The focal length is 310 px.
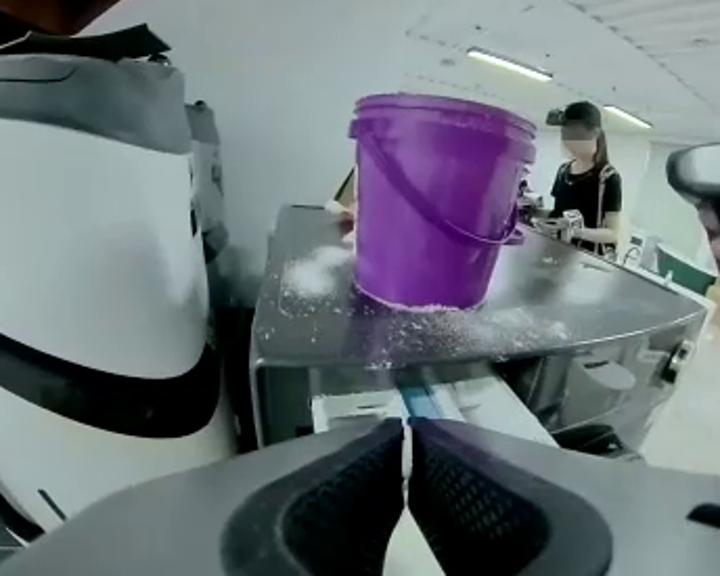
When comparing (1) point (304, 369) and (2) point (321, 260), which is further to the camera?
(2) point (321, 260)

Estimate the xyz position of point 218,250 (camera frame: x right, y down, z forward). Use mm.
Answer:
(-532, -135, 1149)

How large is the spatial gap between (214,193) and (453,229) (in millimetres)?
1079

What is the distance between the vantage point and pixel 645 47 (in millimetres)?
1873

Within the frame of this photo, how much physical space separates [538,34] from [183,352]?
4.04 meters

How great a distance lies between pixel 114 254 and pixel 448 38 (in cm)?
432.2

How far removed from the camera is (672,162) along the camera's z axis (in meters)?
0.12

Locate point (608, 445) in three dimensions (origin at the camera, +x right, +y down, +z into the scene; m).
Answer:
(0.307, 0.209, 0.311)

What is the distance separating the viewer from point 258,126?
1323 mm

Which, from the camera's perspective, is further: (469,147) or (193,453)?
(193,453)

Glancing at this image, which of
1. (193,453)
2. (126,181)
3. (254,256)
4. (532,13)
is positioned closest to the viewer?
(126,181)

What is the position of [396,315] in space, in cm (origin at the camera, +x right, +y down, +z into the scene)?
(2.9, 2.2, 25.0)

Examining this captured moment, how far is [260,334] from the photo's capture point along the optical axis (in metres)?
0.21

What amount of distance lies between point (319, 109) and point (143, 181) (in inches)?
50.25

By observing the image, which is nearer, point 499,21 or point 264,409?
point 264,409

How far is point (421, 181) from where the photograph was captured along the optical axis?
213 mm

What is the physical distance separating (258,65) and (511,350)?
5.045 ft

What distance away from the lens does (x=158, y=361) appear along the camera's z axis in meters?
0.37

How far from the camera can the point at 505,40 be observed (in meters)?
2.80

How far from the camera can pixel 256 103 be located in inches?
50.21

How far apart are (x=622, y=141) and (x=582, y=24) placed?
3963 millimetres

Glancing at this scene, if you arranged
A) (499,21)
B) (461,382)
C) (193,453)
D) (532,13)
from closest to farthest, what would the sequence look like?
(461,382) < (193,453) < (532,13) < (499,21)

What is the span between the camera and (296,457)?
0.08 metres
